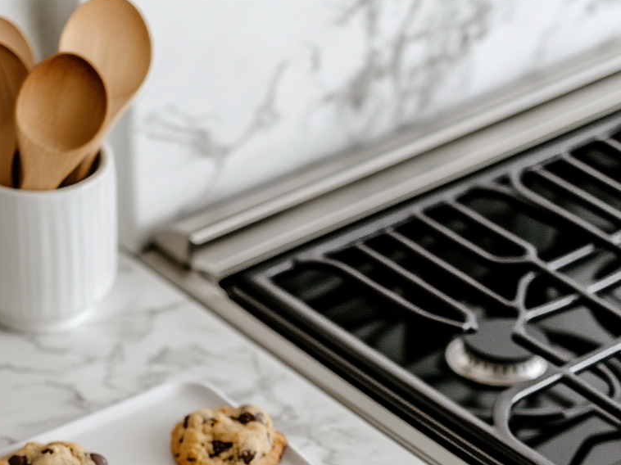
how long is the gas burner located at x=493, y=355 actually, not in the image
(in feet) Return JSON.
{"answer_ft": 0.2}
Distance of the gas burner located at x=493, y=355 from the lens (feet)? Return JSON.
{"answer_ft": 4.0}
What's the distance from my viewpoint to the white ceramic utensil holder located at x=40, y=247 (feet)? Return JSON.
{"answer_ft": 4.0}
